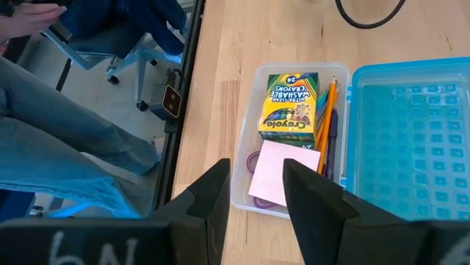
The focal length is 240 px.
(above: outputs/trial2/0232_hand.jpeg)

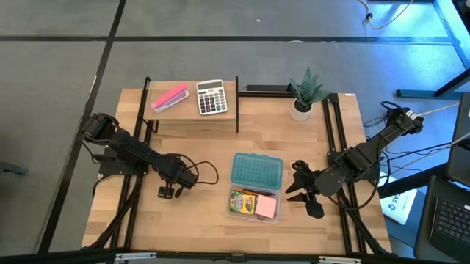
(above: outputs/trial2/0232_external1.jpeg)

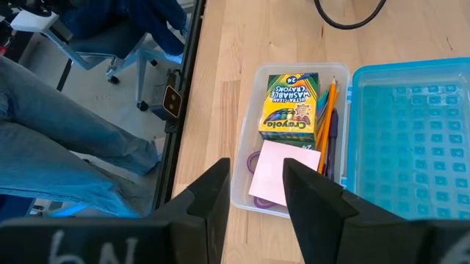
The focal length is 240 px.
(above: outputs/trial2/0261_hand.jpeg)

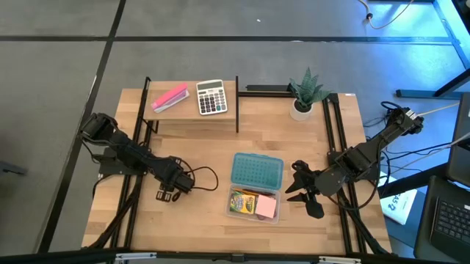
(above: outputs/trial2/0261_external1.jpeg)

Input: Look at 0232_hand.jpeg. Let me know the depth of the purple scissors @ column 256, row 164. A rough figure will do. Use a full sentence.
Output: The purple scissors @ column 256, row 164 appears at a camera distance of 32cm.
